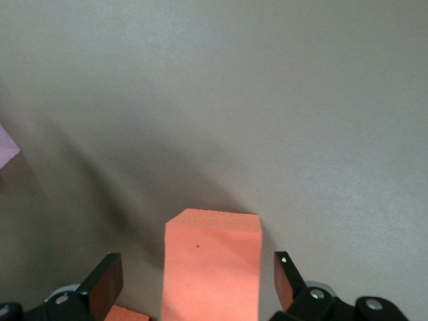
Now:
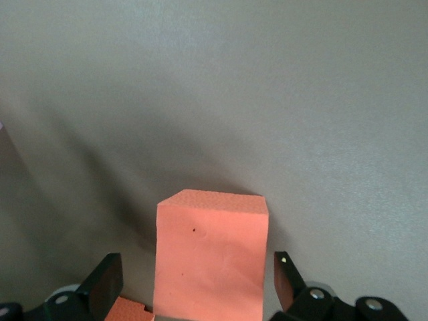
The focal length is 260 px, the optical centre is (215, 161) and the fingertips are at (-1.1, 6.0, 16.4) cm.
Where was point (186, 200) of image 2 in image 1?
[190, 220]
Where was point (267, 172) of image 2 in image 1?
[260, 193]
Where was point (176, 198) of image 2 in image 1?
[181, 218]
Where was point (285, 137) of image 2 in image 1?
[276, 162]
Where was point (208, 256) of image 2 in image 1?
[210, 269]
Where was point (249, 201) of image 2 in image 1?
[245, 220]
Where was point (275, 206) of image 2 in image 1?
[268, 223]
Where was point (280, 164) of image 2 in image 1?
[272, 186]
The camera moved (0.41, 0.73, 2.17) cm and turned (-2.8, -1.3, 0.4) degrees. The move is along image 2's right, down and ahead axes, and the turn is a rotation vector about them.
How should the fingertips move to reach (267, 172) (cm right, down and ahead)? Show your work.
Match in image 1: (260, 193)
Lens distortion: small
With the camera's turn undone = (260, 193) rotated by (2.8, 1.3, -0.4) degrees = (266, 180)
Shift in y = 180 − 172 = 8 px, too small to triangulate
Depth ≈ 18.5 cm
Right of the camera = (x − centre x) × depth / focal length = (267 − 215) × 18.5 / 260 = 3.7 cm
Down from the camera = (y − centre y) × depth / focal length = (172 − 161) × 18.5 / 260 = 0.8 cm
Offset = (right, down, depth) − fingertips = (3.7, 0.8, 18.5) − (-1.1, 6.0, 16.4) = (4.8, -5.2, 2.1) cm
Is that point where the fingertips would close? no
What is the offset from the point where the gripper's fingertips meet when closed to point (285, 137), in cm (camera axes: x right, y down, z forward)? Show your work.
Match in image 1: (276, 162)
Lens distortion: small
With the camera's turn undone = (276, 162) rotated by (2.8, 1.3, -0.4) degrees = (282, 149)
Shift in y = 149 − 137 = 12 px
Pixels from centre = 149 − 161 = -12 px
Depth = (focal length × move down − pixels from centre × move ahead) / shift = (260 × 0.73 − (-12) × 2.17) / 12 = (189.8 − (-26.04)) / 12 = 215.84 / 12 = 18.0 cm
Right of the camera = (x − centre x) × depth / focal length = (285 − 215) × 18.0 / 260 = 4.8 cm
Down from the camera = (y − centre y) × depth / focal length = (137 − 161) × 18.0 / 260 = -1.7 cm
Offset = (right, down, depth) − fingertips = (4.8, -1.7, 18.0) − (-1.1, 6.0, 16.4) = (5.9, -7.7, 1.6) cm
Is that point where the fingertips would close? no
